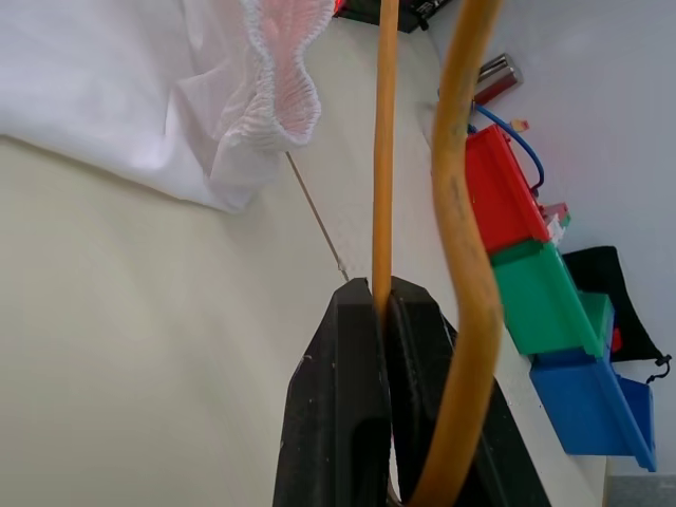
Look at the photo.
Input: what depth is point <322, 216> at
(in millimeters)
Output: Around 267 millimeters.
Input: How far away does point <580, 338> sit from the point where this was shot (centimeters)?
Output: Maybe 41.2 centimeters.
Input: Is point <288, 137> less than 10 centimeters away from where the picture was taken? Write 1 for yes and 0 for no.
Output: 0
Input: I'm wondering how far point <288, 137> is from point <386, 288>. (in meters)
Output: Around 0.119 meters, point to point.
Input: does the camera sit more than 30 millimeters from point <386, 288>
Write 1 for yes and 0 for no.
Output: 1
